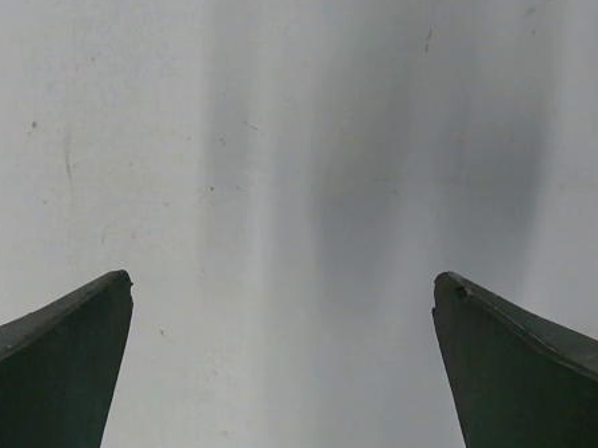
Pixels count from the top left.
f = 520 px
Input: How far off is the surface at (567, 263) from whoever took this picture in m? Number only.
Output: 0.209
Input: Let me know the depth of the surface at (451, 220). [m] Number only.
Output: 0.223
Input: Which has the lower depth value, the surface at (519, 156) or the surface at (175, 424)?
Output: surface at (519, 156)
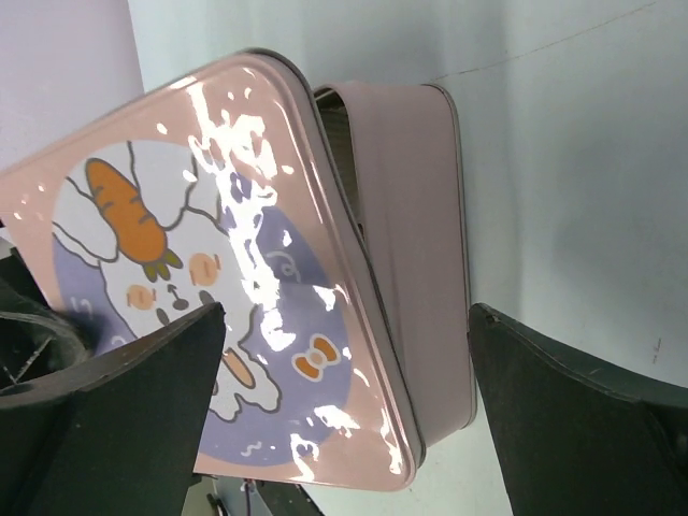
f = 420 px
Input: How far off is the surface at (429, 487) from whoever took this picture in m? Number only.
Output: 0.263
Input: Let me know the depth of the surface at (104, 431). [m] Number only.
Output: 0.077
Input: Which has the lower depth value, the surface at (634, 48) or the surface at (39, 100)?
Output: surface at (634, 48)
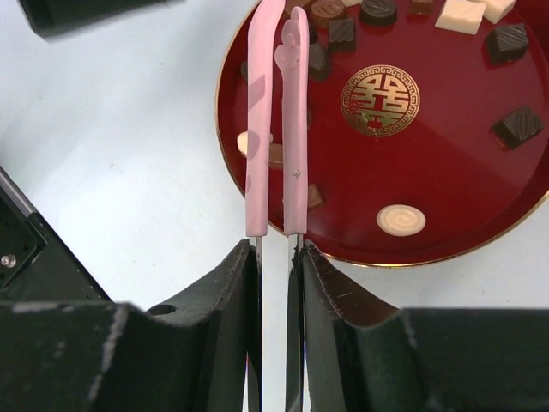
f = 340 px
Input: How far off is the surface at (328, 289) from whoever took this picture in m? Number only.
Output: 0.090
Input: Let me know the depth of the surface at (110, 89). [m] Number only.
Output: 0.377
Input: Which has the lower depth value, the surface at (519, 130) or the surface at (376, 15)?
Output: surface at (519, 130)
